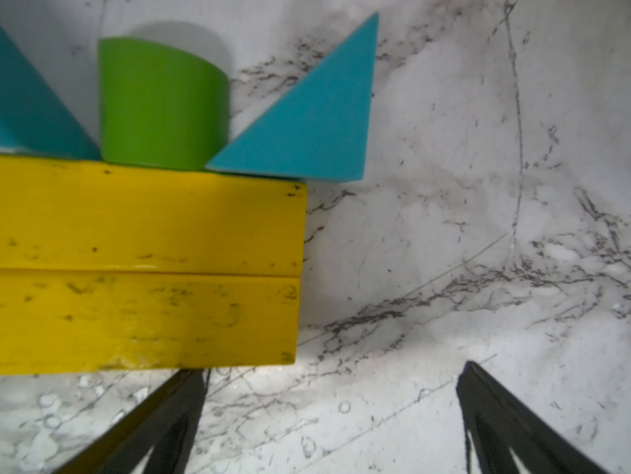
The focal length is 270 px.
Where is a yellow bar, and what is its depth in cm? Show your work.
Position in the image: (52, 214)
Edges: (129, 270), (135, 167)
Span in the image = sqrt((135 - 129)^2 + (270 - 167)^2) = 103 px
Real span: about 2.8 cm
Depth = focal length * real span / span in the image = 270 * 2.8 / 103 = 7.3 cm
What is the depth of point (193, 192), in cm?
7.8
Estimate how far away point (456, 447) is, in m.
0.129
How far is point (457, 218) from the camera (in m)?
0.112
